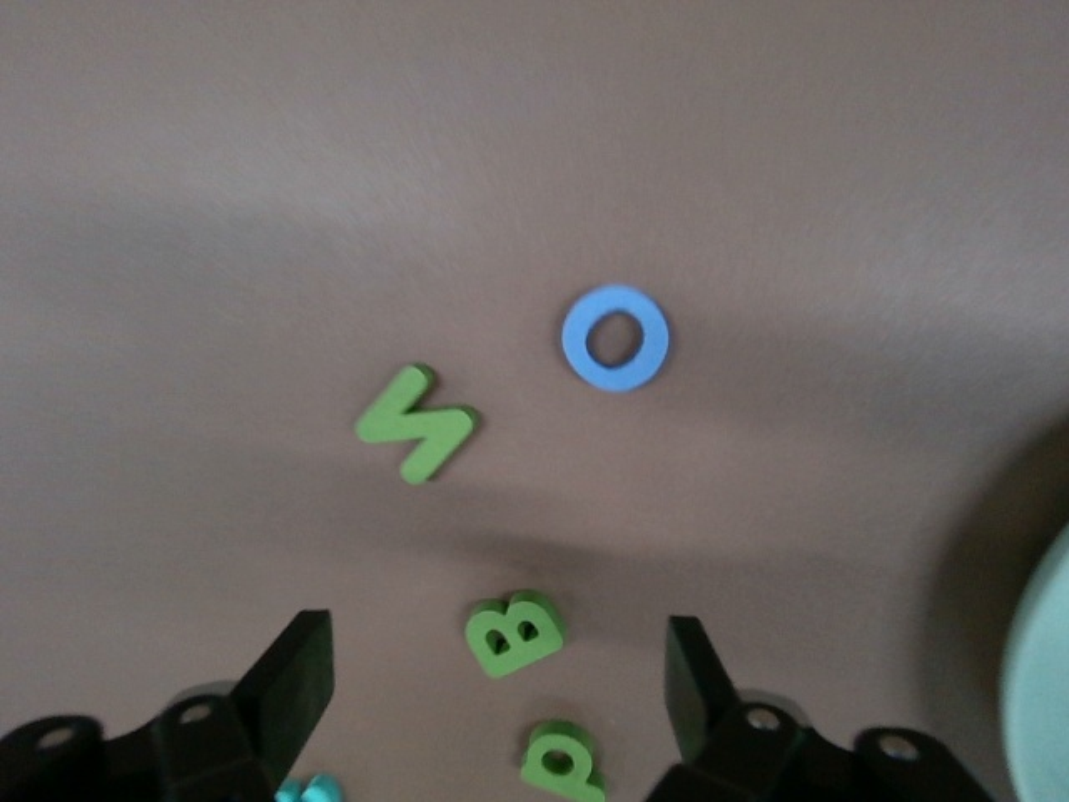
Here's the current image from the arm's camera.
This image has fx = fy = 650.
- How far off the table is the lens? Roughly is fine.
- 0.21 metres
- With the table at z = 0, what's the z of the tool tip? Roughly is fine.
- 0.06 metres
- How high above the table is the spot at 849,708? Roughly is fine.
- 0.00 metres
